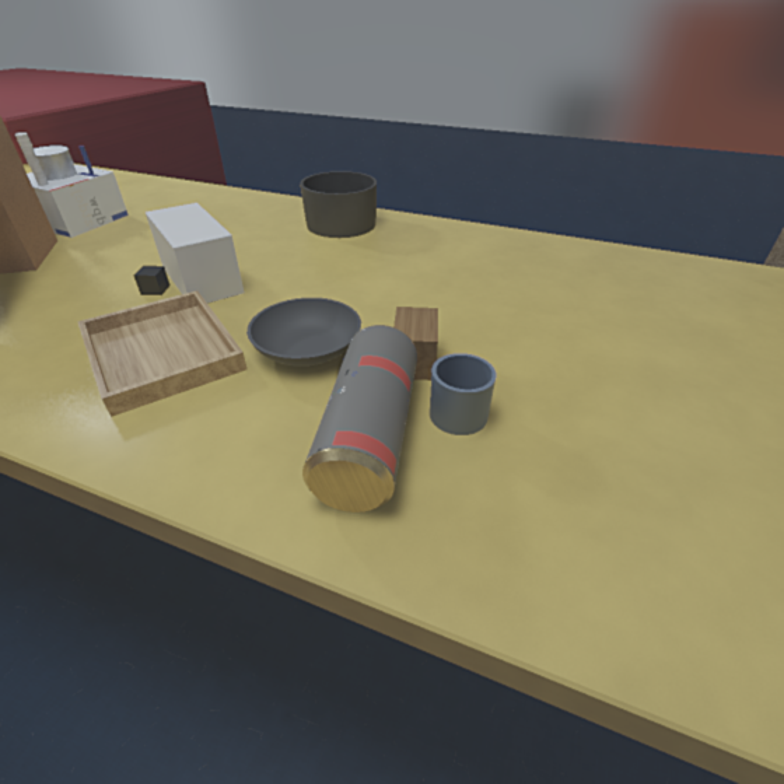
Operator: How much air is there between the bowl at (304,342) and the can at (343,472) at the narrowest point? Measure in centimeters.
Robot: 1 centimetre
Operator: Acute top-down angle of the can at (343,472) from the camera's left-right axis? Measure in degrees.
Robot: 82°
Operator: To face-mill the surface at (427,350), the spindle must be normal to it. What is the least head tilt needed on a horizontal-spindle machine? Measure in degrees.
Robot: 0°
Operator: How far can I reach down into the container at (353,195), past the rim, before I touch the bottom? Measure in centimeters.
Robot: 5 centimetres
